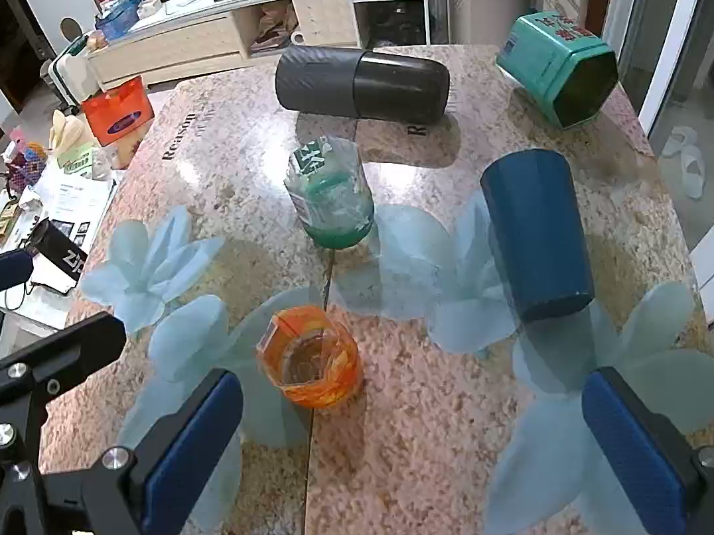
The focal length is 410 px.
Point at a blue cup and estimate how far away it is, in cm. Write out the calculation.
Location: (529, 193)
Endpoints: (497, 243), (581, 224)
Size in the image = sqrt((581 - 497)^2 + (243 - 224)^2) = 86 px
Actual size: about 6.4 cm
Distance = focal length * actual size / size in the image = 410 * 6.4 / 86 = 30.5 cm
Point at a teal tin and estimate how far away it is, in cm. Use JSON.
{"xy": [563, 63], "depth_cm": 33.6}
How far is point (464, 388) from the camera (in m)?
0.285
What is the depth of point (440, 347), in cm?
30.2
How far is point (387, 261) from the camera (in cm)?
34.3
